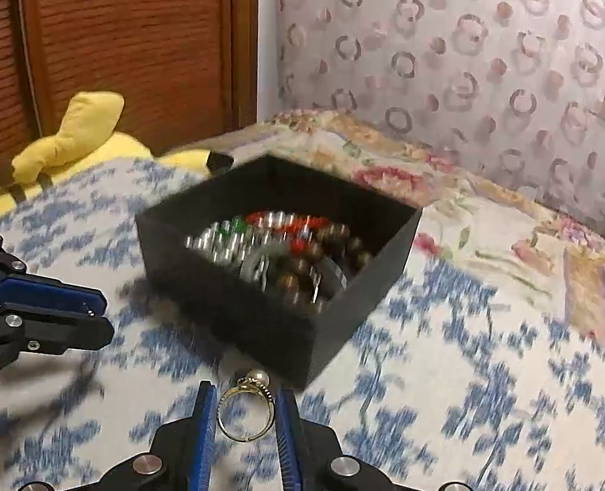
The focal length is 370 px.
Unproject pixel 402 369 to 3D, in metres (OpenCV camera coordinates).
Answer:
(0.058, 0.068, 0.196)

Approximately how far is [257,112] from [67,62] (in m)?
1.710

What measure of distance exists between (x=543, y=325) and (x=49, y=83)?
982 mm

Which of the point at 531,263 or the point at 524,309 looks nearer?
the point at 524,309

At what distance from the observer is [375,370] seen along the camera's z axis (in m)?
0.195

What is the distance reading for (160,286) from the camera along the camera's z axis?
222 millimetres

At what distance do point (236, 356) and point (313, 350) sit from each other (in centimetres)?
5.6

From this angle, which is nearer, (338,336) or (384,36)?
(338,336)

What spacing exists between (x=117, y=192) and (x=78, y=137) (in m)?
0.325

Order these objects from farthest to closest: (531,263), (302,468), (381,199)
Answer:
(531,263) → (381,199) → (302,468)

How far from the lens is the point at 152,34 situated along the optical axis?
883mm

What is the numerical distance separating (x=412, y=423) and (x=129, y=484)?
0.149 m

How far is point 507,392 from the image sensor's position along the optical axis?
18.7 cm

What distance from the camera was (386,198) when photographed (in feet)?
0.802

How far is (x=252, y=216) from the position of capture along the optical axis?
0.274 metres

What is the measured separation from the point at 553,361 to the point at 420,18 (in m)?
1.932

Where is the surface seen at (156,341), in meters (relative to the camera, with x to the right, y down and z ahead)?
(-0.083, 0.054, 0.196)

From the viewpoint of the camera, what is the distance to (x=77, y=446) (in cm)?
13.4

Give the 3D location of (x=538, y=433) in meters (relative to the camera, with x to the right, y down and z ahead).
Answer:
(0.143, 0.100, 0.164)

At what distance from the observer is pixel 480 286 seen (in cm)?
26.4

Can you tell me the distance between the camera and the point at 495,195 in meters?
1.122

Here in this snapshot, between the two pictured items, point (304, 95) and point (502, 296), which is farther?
point (304, 95)

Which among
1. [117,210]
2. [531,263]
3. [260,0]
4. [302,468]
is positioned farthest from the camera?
[260,0]
